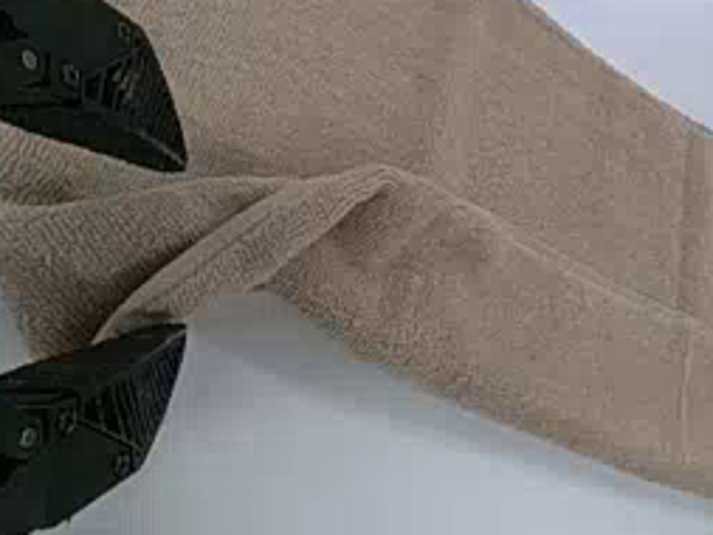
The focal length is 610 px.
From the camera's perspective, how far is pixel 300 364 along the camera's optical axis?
0.243m

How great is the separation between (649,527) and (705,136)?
0.809 feet

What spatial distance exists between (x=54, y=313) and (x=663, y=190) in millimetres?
329

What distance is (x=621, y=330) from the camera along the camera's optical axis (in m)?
0.305

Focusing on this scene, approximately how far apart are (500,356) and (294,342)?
0.314 ft

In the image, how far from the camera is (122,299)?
20.3 centimetres

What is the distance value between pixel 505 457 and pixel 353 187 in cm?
14.4

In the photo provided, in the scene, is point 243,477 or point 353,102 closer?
point 243,477

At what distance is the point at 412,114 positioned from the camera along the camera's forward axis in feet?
0.942

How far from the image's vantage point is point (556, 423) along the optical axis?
0.284 m

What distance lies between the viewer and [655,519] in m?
0.311

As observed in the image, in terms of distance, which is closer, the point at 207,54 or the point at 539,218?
the point at 207,54

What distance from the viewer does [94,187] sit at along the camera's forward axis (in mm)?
214

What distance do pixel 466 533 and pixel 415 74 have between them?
0.212 meters

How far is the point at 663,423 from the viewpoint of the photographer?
0.307 metres

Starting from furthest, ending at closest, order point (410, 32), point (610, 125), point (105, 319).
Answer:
1. point (610, 125)
2. point (410, 32)
3. point (105, 319)

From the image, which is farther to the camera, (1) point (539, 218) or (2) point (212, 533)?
(1) point (539, 218)

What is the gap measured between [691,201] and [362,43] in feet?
0.755

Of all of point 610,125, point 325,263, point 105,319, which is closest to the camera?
point 105,319

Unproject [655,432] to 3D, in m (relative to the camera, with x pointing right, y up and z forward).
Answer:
(0.153, -0.084, 0.303)

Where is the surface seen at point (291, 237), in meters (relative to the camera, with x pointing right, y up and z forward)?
(-0.022, 0.010, 0.215)

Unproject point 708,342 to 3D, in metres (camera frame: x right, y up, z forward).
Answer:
(0.200, -0.043, 0.333)

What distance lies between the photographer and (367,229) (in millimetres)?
248
